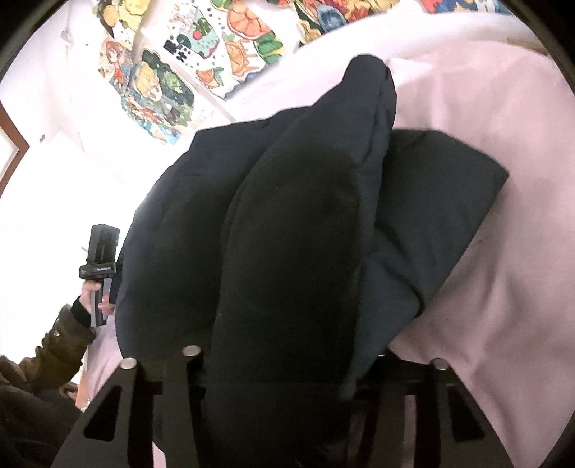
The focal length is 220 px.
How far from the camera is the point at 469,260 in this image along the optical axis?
0.084 metres

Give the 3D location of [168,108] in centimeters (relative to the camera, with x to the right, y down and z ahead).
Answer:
(-41.7, -50.8, 59.1)

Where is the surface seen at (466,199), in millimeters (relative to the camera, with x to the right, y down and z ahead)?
(96, -27, 84)

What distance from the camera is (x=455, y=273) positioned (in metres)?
0.090

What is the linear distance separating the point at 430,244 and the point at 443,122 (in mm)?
114

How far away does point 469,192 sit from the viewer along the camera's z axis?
8.4 cm

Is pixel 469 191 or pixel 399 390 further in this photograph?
pixel 469 191

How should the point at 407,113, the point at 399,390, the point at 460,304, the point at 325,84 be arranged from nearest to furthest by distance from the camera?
the point at 399,390
the point at 460,304
the point at 407,113
the point at 325,84

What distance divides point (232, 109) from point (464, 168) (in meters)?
0.617

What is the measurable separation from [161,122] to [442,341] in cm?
100.4

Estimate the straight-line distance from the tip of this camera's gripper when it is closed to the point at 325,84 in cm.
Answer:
37.0

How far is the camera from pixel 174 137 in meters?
0.752

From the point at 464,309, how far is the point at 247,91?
597 mm

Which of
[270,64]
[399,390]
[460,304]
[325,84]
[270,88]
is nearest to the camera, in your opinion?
[399,390]

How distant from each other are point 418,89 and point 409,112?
3.7 centimetres

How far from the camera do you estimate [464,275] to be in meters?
0.083

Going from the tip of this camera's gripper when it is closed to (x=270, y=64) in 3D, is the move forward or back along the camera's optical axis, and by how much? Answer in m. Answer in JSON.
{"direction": "forward", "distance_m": 0.224}

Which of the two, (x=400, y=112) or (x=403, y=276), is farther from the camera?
(x=400, y=112)

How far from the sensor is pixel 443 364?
6.2cm

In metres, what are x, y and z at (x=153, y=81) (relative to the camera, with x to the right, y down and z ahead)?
(-0.438, -0.565, 0.479)

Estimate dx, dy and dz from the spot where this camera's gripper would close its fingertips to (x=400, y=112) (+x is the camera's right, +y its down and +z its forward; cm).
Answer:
(11.4, -17.2, 3.4)

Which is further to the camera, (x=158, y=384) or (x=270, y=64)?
(x=270, y=64)

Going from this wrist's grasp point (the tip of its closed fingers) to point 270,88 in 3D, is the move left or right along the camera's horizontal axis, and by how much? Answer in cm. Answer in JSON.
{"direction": "left", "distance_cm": 3.4}

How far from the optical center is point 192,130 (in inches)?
26.48

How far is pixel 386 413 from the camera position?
47 millimetres

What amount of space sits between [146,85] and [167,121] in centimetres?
18.5

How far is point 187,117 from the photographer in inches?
24.01
